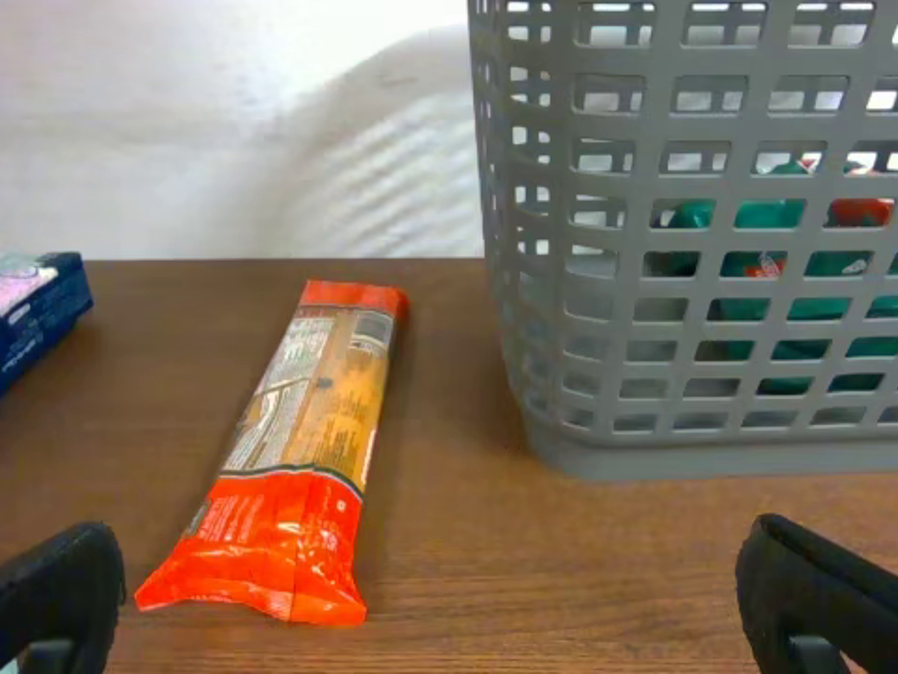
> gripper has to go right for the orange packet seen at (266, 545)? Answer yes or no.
no
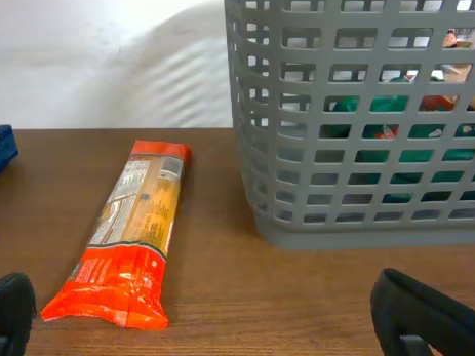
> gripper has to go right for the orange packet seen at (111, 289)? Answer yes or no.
no
